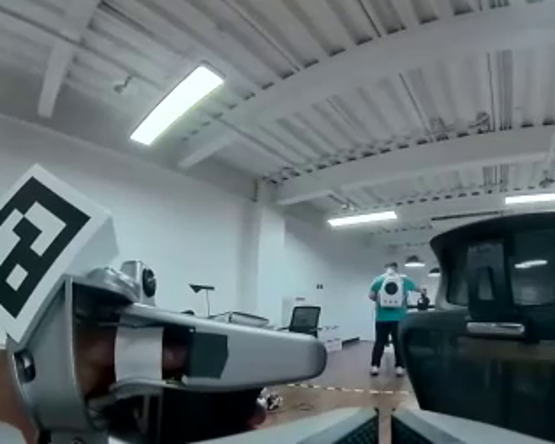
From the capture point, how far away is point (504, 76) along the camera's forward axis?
1720 mm

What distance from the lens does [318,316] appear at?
4.068 m

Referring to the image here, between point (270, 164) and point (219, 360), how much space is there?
168.77 inches

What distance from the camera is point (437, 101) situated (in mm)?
2316

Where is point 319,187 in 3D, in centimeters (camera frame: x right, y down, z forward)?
(61.2, -52.5, 406.3)

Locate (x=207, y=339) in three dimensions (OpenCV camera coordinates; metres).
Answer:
(-0.033, 0.049, 0.115)

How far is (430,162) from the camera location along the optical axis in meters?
2.881

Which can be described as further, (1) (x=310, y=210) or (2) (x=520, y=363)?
(1) (x=310, y=210)

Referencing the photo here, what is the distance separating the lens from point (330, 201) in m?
5.240

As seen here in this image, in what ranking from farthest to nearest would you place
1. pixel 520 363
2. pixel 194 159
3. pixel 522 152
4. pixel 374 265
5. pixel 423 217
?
1. pixel 374 265
2. pixel 423 217
3. pixel 194 159
4. pixel 522 152
5. pixel 520 363

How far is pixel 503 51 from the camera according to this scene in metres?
1.524

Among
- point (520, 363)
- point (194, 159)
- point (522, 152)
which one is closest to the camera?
point (520, 363)

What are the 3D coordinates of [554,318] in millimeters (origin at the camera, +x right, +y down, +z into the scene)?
(375, 123, 215)

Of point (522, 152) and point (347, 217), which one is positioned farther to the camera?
point (347, 217)

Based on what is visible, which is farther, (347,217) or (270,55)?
(347,217)

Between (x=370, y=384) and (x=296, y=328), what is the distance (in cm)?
155.3

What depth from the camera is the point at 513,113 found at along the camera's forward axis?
2045 mm

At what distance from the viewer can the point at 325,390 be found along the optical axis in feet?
8.892

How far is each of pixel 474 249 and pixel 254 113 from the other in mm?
2702

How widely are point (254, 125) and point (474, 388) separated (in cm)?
285.4

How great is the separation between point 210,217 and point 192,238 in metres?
0.414

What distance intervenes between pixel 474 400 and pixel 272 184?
4.584 m

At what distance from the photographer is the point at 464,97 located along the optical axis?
7.032 ft
